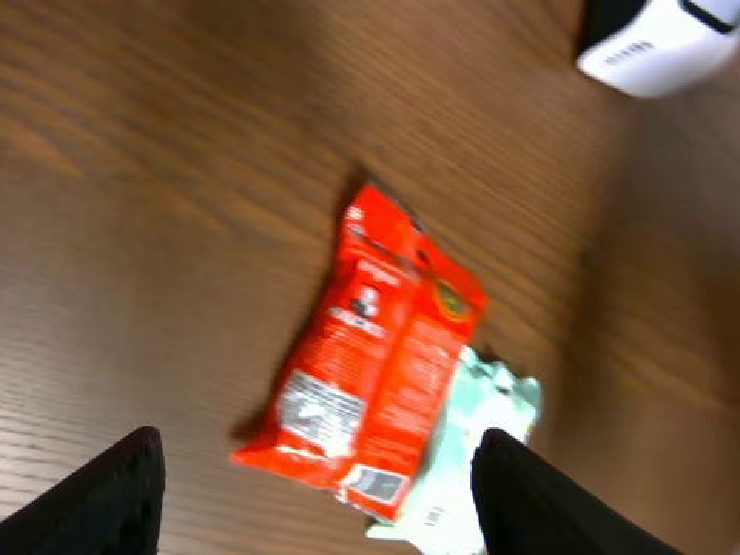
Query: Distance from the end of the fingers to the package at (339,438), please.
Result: Roughly 173 millimeters
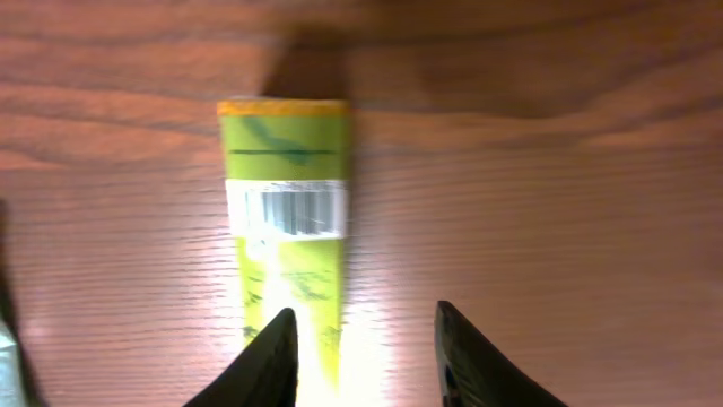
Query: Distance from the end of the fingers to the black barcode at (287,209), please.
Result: Roughly 46 millimeters
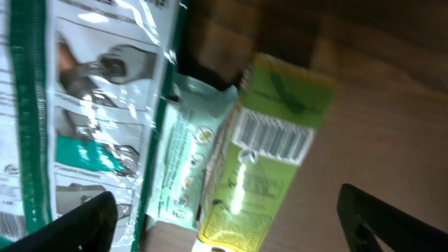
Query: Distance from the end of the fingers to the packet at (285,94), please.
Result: Roughly 57 millimeters
